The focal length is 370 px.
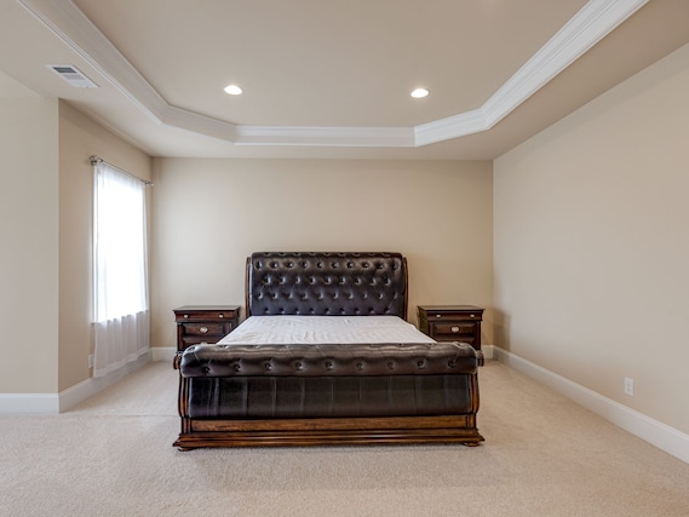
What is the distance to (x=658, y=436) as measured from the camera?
2642mm

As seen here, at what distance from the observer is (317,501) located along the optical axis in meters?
1.97

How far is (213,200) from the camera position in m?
4.72

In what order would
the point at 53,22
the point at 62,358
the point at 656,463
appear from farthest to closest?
the point at 62,358
the point at 656,463
the point at 53,22

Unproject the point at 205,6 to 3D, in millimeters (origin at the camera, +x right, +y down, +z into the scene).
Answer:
(-838, -1511, 2164)

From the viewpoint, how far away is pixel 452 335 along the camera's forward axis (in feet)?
14.7

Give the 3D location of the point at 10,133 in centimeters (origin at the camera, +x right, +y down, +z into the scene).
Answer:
(-285, -106, 301)

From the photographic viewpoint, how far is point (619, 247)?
3014 mm

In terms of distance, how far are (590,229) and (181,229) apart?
452 cm

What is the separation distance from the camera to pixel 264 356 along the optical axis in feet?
8.02

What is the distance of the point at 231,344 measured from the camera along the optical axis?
2775 millimetres

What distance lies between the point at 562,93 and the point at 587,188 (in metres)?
0.87

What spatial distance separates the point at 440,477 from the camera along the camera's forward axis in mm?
2211

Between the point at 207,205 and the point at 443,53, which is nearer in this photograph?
the point at 443,53

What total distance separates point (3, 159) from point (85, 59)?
4.61ft

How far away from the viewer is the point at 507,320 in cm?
468

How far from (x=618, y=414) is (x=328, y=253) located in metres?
3.18

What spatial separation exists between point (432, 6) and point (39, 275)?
364 centimetres

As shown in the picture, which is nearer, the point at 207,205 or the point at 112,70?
the point at 112,70

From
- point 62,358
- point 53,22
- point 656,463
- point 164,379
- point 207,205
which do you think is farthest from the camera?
point 207,205

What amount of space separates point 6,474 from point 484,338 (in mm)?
4886

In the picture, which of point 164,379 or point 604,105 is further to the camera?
point 164,379

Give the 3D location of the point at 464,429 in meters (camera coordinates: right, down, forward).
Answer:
(0.83, 1.19, 2.59)
